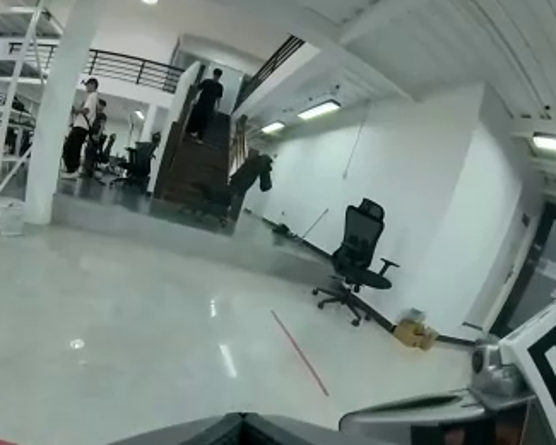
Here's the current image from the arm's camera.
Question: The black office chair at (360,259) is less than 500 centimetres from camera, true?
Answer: Yes

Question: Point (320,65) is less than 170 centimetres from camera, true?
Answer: No

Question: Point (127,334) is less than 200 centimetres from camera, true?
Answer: Yes

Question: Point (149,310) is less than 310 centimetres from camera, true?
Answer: Yes

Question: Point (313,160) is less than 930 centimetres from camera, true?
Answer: Yes

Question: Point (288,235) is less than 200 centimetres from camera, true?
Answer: No

